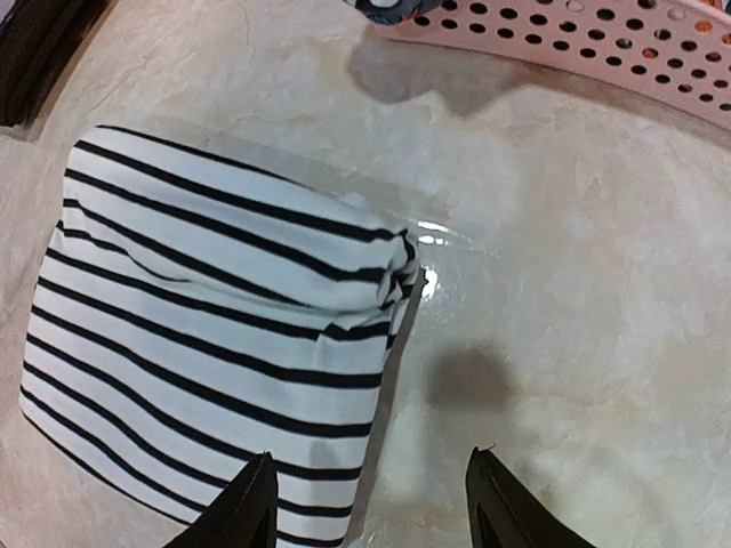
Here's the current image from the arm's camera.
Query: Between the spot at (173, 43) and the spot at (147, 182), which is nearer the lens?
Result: the spot at (147, 182)
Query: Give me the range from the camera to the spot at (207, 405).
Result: 14.4 cm
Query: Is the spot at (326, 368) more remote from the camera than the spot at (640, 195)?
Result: no
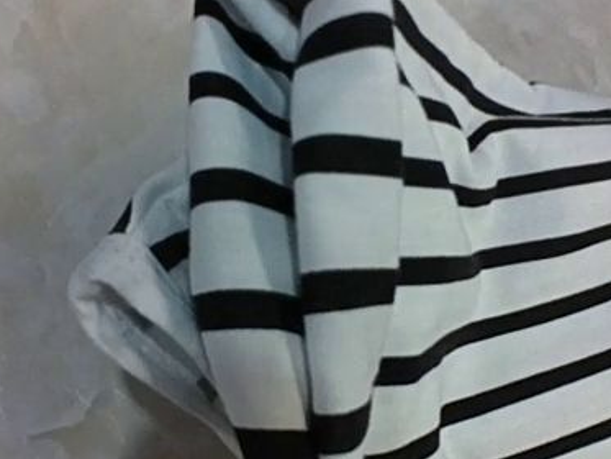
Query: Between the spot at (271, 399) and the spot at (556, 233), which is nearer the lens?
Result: the spot at (271, 399)
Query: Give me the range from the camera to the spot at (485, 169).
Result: 15.4 cm
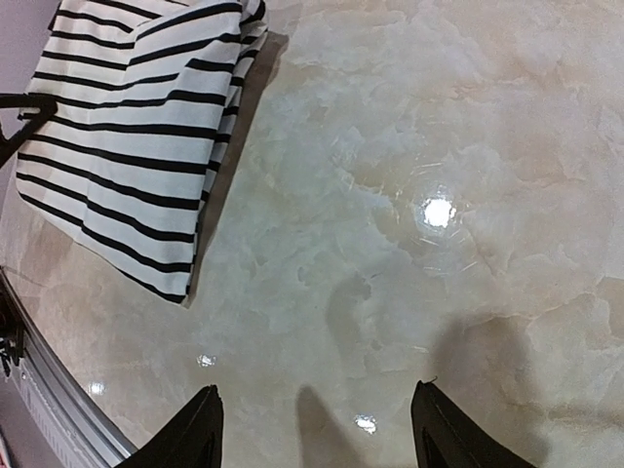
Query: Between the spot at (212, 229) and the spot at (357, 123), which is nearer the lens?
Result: the spot at (357, 123)
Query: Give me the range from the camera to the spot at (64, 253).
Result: 26.2 cm
